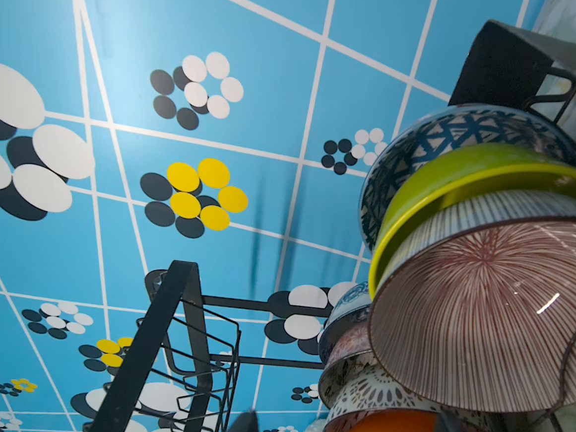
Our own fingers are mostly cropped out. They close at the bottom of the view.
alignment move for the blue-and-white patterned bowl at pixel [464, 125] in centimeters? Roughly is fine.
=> Just 6 centimeters right and 6 centimeters up.
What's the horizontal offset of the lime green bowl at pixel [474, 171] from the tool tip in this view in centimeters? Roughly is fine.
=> Just about 5 centimeters right.
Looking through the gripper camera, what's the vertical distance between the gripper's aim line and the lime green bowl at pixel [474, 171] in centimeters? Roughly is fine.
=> Approximately 5 centimeters up.
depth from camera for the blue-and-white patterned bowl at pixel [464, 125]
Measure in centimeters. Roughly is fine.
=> Its depth is about 15 centimeters.
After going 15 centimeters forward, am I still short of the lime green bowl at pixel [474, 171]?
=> no
